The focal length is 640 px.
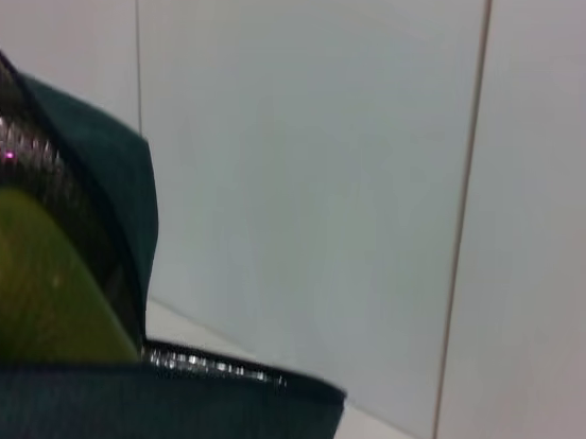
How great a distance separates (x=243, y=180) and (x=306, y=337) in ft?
0.483

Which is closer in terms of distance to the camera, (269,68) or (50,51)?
(269,68)

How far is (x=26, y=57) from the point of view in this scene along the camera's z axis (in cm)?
81.8

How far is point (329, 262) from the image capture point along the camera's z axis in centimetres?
51.0

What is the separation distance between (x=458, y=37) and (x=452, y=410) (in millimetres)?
255

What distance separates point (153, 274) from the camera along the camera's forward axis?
0.684 metres

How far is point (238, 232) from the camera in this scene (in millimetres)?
581

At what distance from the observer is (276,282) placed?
55.6 centimetres

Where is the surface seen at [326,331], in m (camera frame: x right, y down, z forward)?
(0.027, 0.092, 0.523)

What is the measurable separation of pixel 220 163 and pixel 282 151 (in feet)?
0.266

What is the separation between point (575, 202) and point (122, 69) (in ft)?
1.559

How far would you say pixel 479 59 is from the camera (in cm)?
40.0

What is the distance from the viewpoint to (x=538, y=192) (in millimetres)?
386

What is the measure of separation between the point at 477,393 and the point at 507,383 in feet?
0.084

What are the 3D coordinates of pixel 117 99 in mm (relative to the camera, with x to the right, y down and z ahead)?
(-184, -126, 686)

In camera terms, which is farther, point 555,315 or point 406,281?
point 406,281

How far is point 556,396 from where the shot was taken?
0.399 m

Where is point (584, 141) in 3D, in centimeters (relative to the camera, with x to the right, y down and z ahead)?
(16.6, -4.4, 36.4)

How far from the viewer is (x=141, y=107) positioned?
657 millimetres

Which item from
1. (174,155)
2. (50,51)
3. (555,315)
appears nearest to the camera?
(555,315)

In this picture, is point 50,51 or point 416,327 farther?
point 50,51

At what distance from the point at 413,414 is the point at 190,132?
322 millimetres

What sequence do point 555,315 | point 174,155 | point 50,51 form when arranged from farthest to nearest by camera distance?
point 50,51 → point 174,155 → point 555,315
